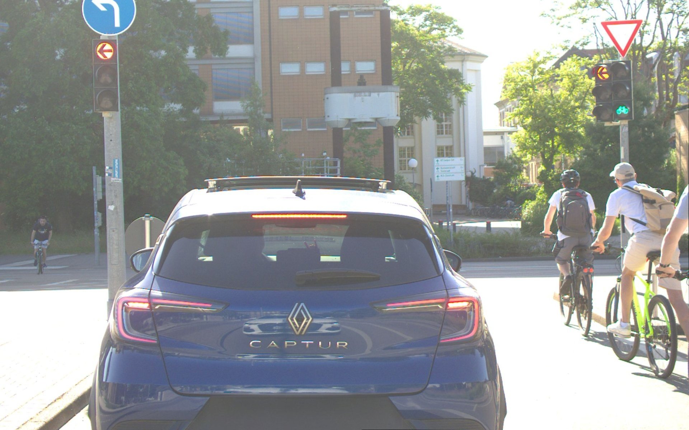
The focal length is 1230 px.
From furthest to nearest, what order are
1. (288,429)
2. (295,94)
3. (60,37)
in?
1. (295,94)
2. (60,37)
3. (288,429)

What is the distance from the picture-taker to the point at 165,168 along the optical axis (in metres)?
53.4

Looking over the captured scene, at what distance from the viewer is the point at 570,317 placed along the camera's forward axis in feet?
46.6

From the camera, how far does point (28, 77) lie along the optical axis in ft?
167

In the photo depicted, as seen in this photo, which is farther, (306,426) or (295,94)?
(295,94)

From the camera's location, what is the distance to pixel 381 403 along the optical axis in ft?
15.9

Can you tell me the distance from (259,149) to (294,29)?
1562 inches

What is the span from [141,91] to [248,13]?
2762 cm

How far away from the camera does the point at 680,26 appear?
217 ft

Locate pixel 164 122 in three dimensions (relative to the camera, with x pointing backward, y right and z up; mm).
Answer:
(-53453, -7709, 3820)

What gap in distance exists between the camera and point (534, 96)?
248ft

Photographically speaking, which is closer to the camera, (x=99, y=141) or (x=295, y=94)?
(x=99, y=141)

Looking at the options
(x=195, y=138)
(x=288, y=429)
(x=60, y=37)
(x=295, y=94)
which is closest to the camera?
(x=288, y=429)

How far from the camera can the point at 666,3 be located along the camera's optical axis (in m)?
65.7

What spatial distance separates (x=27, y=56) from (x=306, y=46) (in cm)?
3068

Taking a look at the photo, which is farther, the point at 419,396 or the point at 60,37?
the point at 60,37

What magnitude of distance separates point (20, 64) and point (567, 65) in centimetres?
3304

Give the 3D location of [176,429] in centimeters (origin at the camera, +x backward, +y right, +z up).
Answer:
(-488, -66, -86)

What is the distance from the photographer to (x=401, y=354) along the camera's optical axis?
489 centimetres

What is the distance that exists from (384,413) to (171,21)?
52.1m

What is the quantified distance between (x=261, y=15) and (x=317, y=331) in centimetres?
7609

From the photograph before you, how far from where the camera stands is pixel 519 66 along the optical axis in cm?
7845

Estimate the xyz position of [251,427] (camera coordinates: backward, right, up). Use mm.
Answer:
(-4866, -361, -853)
